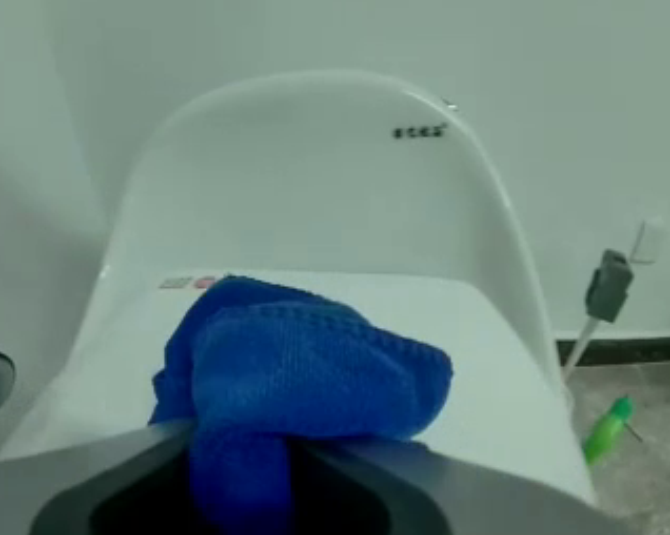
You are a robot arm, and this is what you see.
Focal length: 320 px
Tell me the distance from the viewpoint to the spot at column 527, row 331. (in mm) 245
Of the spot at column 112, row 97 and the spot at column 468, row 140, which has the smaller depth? spot at column 468, row 140
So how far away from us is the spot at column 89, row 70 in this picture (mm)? 466
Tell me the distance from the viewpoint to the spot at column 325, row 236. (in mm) 311
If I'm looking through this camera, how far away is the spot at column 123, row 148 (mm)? 566
